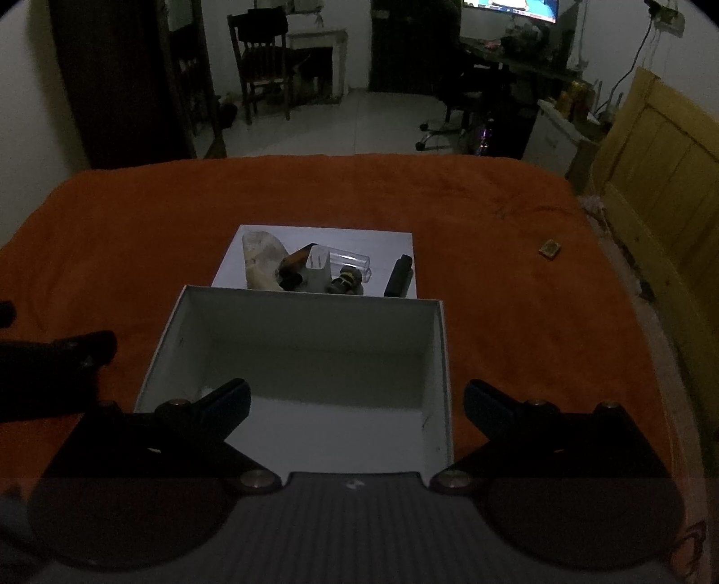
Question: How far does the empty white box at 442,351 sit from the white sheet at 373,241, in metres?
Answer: 0.321m

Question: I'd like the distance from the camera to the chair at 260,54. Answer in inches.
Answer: 74.9in

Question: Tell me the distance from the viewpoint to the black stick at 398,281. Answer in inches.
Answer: 21.4in

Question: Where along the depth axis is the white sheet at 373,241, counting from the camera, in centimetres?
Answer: 63.6cm

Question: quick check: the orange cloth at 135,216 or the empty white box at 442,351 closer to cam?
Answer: The empty white box

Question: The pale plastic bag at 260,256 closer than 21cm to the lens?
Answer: No

